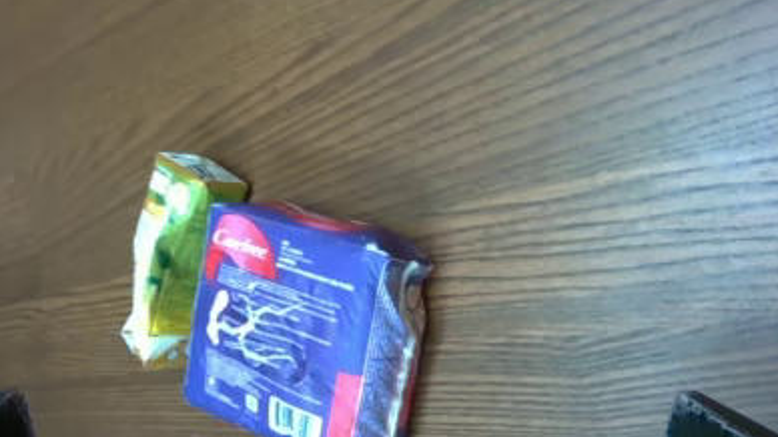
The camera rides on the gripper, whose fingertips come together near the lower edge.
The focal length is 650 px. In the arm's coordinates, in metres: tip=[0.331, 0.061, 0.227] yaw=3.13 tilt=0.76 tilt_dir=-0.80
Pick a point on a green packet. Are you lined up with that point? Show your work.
Green packet: pixel (193, 183)
Spot straight below the gripper: (641, 302)
Error right in the picture ~ -0.251 m
Error up in the picture ~ 0.062 m
Picture right, in the arm's axes = (cos(yaw), sin(yaw)) = (cos(3.13), sin(3.13)) = (-1.000, 0.012)
Picture up, in the arm's axes = (-sin(yaw), cos(yaw)) = (-0.012, -1.000)
Move = error right * picture right + error up * picture up = -0.251 * (-1.000, 0.012) + 0.062 * (-0.012, -1.000) = (0.250, -0.065) m
New position = tip + move = (0.331, 0.061) + (0.250, -0.065) = (0.581, -0.004) m
Distance to move = sqrt(0.250**2 + (-0.065)**2) = 0.258 m
Lined up (within 0.02 m)? 0.258 >= 0.02, so no
